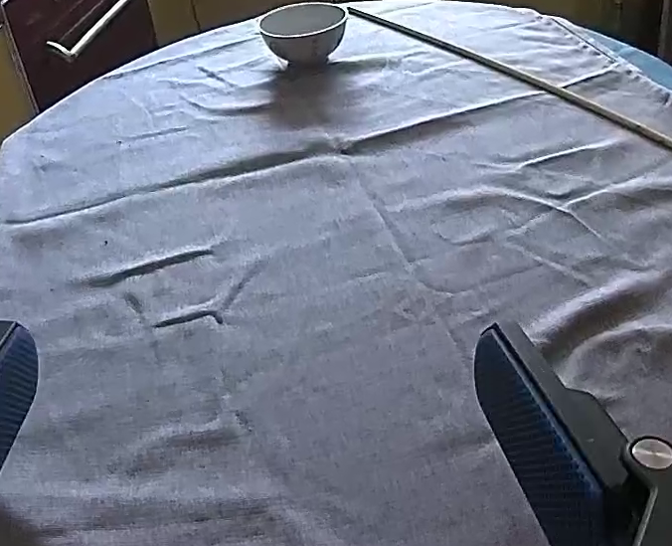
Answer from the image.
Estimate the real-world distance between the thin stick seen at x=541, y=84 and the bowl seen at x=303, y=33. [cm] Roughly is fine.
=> 29 cm.
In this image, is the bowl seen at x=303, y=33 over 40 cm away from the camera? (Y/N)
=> Y.
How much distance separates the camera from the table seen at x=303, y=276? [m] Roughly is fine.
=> 0.47 m.
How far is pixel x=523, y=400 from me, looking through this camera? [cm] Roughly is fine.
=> 10 cm.
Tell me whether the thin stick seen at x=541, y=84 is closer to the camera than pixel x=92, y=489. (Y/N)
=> N.
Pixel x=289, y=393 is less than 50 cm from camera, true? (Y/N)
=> Y.
